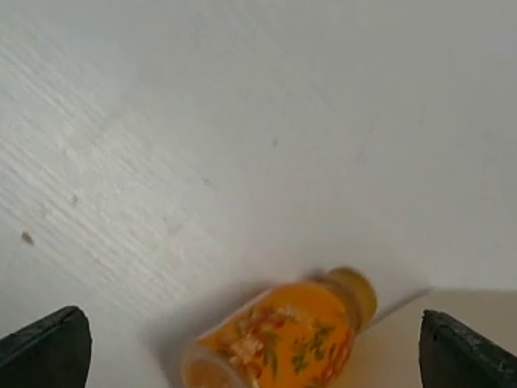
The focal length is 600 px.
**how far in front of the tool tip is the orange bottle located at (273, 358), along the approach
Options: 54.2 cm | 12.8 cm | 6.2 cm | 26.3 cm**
6.2 cm

